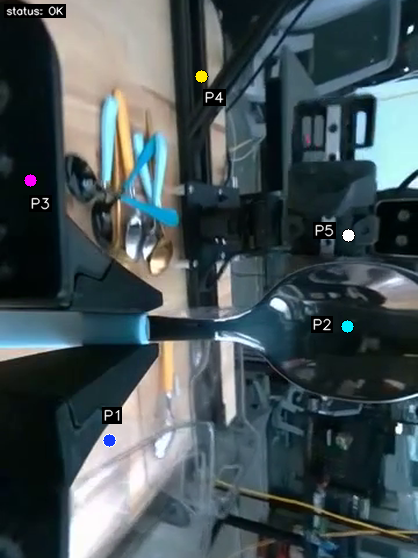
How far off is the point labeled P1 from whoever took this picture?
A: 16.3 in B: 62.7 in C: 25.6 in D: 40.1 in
A: 16.3 in
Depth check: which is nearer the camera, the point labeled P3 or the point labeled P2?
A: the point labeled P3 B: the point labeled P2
A: the point labeled P3
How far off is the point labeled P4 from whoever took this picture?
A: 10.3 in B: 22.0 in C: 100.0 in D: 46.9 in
B: 22.0 in
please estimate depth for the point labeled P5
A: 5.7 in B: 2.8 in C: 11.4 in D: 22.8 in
C: 11.4 in
